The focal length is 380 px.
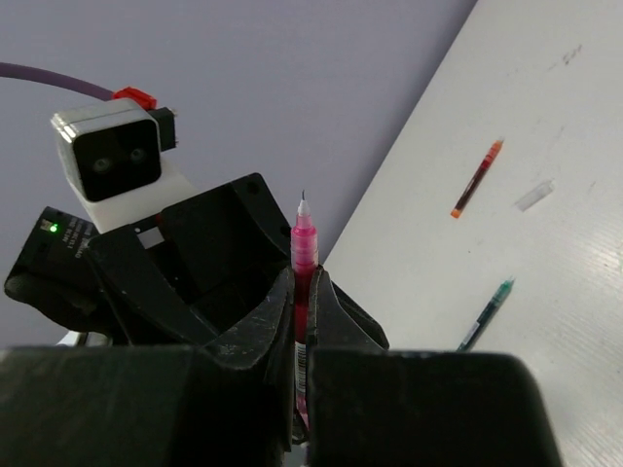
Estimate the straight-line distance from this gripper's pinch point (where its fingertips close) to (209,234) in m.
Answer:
0.08

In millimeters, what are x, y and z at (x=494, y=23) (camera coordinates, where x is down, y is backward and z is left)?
(-331, -602, -280)

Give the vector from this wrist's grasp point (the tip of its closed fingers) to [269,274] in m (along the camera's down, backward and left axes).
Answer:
(0.007, -0.075, 0.024)

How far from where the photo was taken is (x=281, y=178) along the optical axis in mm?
697

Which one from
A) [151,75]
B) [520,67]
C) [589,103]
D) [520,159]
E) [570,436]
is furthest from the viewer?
[151,75]

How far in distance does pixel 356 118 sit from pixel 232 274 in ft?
1.81

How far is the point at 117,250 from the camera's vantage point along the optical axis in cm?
17.2

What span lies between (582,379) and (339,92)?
1.776 feet

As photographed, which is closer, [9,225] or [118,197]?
[118,197]

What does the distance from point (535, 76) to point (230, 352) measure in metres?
0.57

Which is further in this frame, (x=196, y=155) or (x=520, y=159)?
(x=196, y=155)

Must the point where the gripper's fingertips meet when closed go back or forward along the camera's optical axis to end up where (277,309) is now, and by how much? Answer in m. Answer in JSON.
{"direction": "back", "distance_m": 0.047}

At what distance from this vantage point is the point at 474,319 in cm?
45.1

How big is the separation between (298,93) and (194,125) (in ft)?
0.59

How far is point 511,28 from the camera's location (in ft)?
1.87

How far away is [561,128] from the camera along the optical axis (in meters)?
0.44

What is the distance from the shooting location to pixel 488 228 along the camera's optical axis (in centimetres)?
48.0

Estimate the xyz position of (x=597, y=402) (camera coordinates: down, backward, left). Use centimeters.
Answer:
(14.7, -32.6, -24.0)

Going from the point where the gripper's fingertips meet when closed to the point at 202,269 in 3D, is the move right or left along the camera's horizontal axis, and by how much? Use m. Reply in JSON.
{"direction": "left", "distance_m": 0.057}

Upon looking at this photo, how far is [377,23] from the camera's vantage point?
64.8cm

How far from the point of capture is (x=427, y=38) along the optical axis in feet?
2.26

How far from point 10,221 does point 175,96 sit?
0.31 meters

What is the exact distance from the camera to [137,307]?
164mm

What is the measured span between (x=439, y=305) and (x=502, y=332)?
3.77 inches

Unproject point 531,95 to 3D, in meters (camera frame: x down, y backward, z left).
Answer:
(-0.178, -0.497, -0.278)

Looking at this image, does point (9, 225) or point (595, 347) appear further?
point (9, 225)

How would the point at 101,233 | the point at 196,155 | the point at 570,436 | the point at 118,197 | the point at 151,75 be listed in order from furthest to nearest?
the point at 196,155
the point at 151,75
the point at 570,436
the point at 118,197
the point at 101,233
